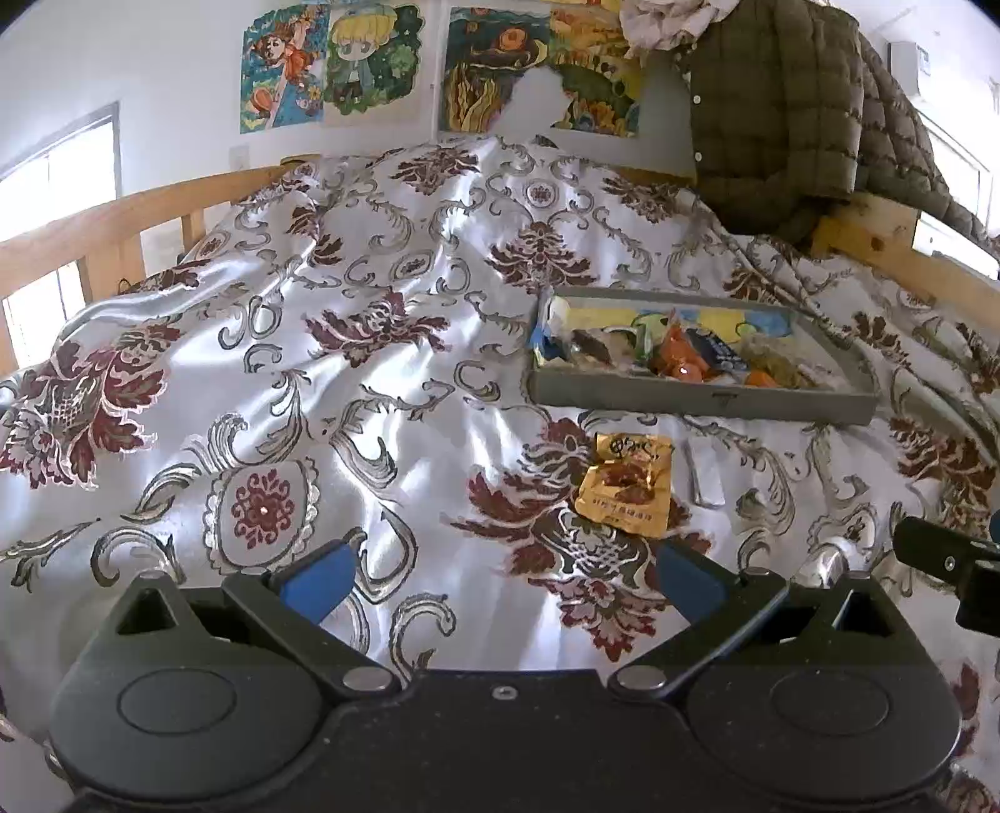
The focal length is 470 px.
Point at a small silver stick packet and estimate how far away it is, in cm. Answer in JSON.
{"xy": [704, 472], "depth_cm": 32.8}
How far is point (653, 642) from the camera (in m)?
0.21
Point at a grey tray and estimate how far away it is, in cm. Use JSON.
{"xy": [701, 400], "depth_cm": 37.6}
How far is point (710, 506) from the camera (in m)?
0.30
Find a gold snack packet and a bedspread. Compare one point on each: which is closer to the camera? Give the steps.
Gold snack packet: pixel (624, 485), depth ≈ 31.1 cm
Bedspread: pixel (375, 376), depth ≈ 34.5 cm
Compare the depths: 31.1 < 34.5
Answer: gold snack packet
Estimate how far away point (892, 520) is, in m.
0.26
